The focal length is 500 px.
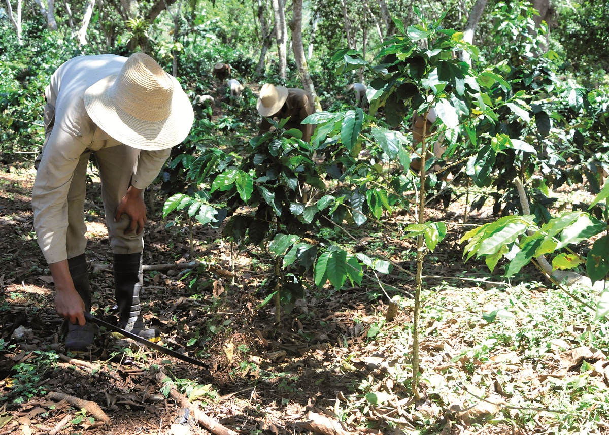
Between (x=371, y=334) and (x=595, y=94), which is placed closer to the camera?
(x=371, y=334)

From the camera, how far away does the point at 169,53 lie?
12.9m

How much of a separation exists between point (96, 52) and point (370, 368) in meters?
16.6

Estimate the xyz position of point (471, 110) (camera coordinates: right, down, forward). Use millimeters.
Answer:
(735, -472, 2182)

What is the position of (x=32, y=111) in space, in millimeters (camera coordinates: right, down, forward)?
(-3960, -1546, 7215)

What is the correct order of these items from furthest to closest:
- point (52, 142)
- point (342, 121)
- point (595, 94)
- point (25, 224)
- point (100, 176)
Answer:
point (25, 224) > point (595, 94) > point (100, 176) > point (52, 142) > point (342, 121)

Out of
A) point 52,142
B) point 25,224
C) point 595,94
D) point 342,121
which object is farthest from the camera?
point 25,224

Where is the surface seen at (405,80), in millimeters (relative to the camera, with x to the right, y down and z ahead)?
(425, -574, 2080)

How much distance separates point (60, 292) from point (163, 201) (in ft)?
12.8

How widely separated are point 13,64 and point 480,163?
44.4 feet

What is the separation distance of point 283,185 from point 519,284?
1963mm

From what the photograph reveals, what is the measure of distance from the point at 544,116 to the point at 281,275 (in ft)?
8.03

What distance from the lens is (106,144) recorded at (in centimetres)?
261

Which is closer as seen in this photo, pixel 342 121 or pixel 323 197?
pixel 342 121

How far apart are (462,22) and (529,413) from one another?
60.8ft

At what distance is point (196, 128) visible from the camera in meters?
4.20

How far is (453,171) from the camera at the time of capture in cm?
479

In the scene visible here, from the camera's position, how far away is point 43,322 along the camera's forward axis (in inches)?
118

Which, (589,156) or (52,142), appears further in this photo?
(589,156)

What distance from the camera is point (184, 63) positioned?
53.5 ft

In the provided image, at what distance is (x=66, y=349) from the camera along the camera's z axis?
2.65m

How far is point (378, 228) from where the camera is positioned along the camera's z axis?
5.30 meters

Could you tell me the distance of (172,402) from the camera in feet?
7.98
